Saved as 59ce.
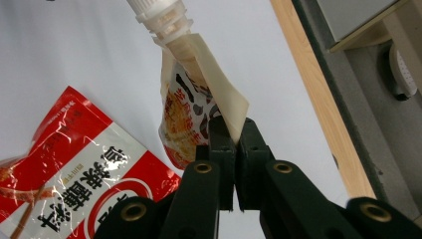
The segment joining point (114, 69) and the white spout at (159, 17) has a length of 25.9 centimeters.
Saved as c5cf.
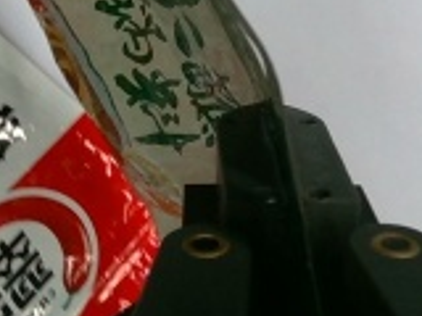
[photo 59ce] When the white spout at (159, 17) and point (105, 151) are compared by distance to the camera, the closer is the white spout at (159, 17).
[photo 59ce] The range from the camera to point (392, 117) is 143.9 centimeters.
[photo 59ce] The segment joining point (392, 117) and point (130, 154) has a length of 176.1 centimeters.
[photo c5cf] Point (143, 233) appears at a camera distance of 26.8 centimeters.
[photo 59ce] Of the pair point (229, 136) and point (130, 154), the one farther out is point (130, 154).
